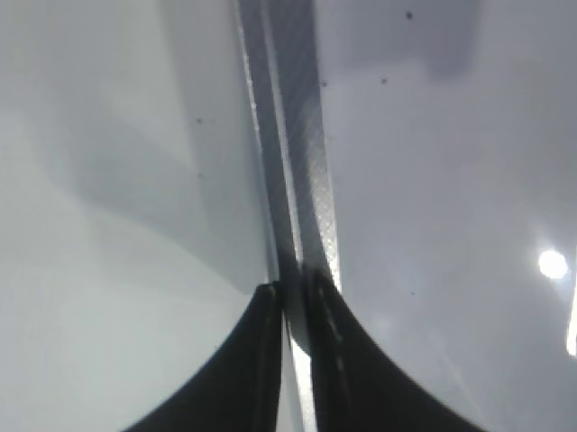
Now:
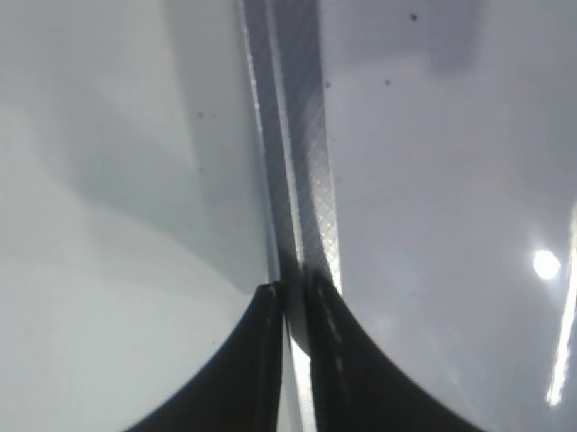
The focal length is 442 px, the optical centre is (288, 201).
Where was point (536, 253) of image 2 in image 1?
[540, 253]
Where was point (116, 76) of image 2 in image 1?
[126, 84]
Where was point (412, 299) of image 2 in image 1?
[419, 302]
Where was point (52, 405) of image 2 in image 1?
[62, 408]
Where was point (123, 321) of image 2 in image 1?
[133, 325]
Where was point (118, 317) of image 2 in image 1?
[127, 320]
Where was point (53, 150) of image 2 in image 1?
[64, 157]
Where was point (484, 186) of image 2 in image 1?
[490, 190]
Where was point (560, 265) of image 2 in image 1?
[567, 269]
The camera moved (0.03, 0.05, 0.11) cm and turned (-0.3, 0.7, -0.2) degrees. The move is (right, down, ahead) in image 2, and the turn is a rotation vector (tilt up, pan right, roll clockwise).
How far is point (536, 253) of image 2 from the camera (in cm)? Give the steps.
Match in image 1: (540, 253)
Lens distortion: small
With the camera's turn undone = (540, 253) rotated by (0.3, -0.7, 0.2) degrees = (533, 251)
Disparity in x = 533 - 536 = -3 px, too small to triangulate
Depth by eye: about 14.1 cm
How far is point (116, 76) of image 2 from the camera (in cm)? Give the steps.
Match in image 1: (126, 84)
Lens distortion: small
With the camera's turn undone = (126, 84) rotated by (0.3, -0.7, 0.2) degrees = (120, 80)
Disparity in x = 120 - 116 = 4 px, too small to triangulate
Depth by eye: about 10.6 cm
